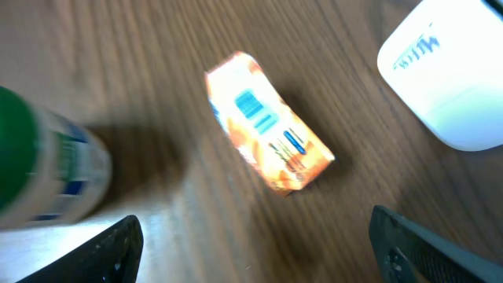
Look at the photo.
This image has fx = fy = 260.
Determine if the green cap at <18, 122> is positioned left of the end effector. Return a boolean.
true
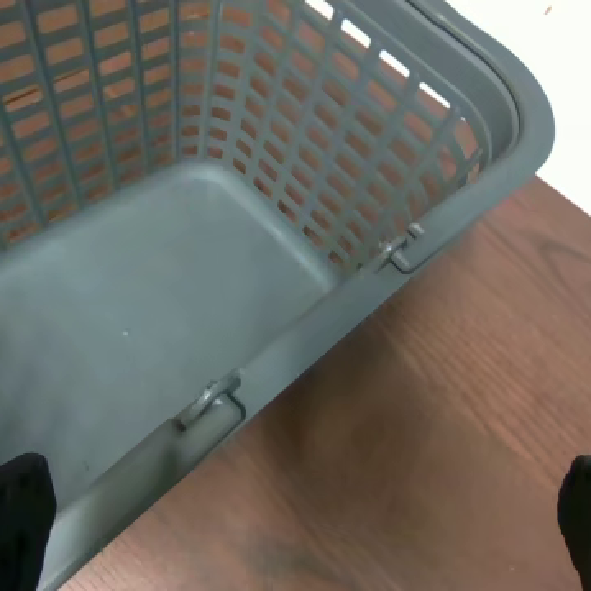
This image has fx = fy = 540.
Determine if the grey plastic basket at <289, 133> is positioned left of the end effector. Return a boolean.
true
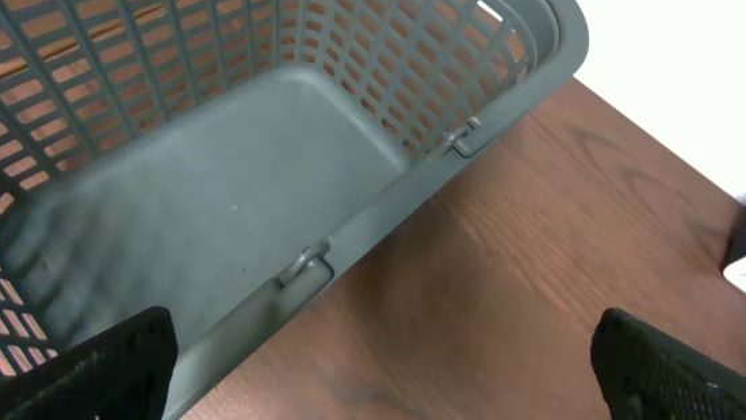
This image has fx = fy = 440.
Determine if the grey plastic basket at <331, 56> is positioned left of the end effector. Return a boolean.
true
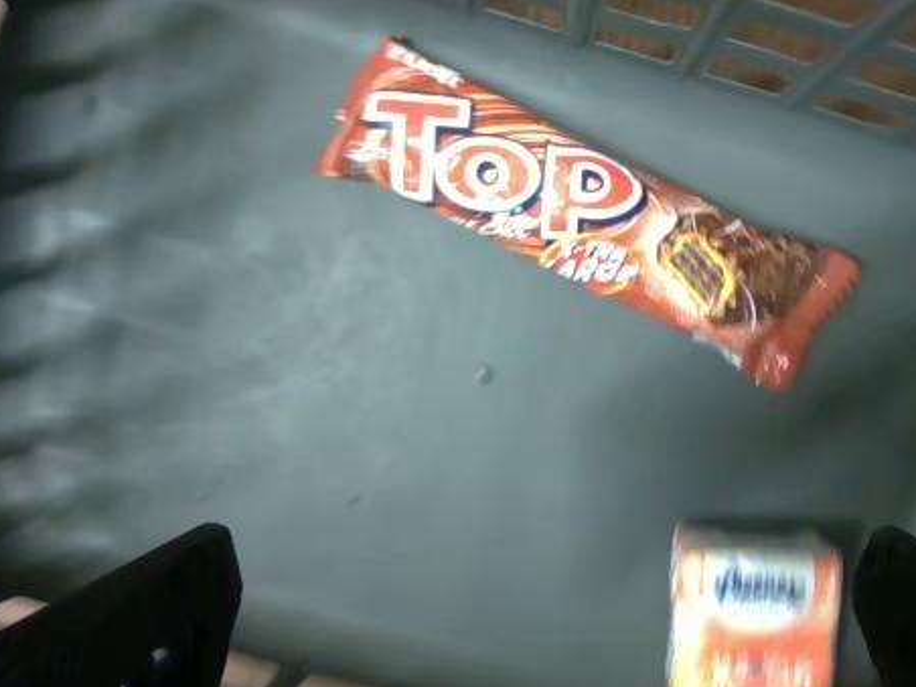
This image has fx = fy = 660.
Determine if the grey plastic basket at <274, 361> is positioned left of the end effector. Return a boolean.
true
